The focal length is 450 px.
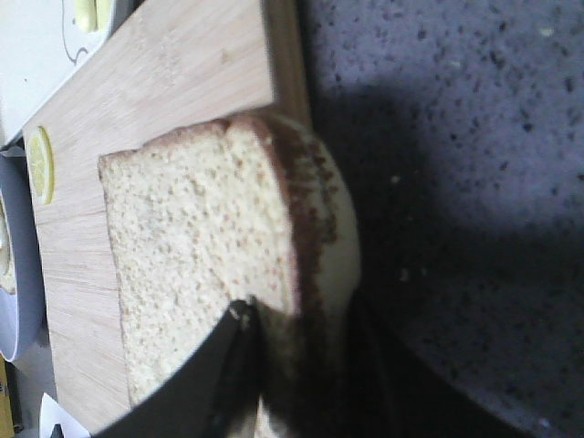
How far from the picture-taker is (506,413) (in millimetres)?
112

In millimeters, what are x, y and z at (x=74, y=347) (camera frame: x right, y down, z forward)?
(-154, 100, 326)

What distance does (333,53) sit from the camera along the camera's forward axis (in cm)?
14.4

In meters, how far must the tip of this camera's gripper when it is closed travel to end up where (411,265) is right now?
0.037

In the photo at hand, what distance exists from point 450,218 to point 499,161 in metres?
0.019

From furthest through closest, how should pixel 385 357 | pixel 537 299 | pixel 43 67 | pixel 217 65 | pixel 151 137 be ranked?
pixel 43 67 > pixel 151 137 > pixel 217 65 > pixel 537 299 > pixel 385 357

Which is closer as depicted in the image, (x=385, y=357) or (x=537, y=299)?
(x=385, y=357)

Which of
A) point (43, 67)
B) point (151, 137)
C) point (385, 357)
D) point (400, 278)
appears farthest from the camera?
point (43, 67)

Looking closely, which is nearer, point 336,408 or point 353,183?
point 336,408

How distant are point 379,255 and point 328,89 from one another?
0.056 meters

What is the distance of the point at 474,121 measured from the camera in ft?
0.368

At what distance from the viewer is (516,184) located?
0.106 m

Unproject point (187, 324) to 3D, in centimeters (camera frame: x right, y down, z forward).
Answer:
(-3.3, 3.8, 14.6)

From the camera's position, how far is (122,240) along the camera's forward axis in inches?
7.46

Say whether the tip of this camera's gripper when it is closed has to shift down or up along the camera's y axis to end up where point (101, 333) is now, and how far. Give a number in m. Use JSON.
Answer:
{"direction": "down", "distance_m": 0.045}

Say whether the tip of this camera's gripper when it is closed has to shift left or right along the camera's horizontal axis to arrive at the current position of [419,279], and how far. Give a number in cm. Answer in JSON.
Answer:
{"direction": "right", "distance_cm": 3.4}

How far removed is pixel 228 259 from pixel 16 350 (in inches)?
16.87

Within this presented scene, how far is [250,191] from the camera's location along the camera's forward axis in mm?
106

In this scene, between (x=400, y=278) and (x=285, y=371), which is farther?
(x=400, y=278)

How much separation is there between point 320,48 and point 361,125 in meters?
0.031

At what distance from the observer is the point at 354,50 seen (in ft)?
0.451

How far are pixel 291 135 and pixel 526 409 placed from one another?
86 millimetres

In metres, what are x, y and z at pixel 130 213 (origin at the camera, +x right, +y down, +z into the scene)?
(-0.064, 0.002, 0.181)

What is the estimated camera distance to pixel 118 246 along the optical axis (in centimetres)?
19.5

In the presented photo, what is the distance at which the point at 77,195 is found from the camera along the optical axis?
0.291 m

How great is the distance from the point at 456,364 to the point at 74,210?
0.853 feet

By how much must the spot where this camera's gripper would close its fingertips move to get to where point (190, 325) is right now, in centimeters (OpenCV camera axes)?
(-3.5, 0.5, 2.7)
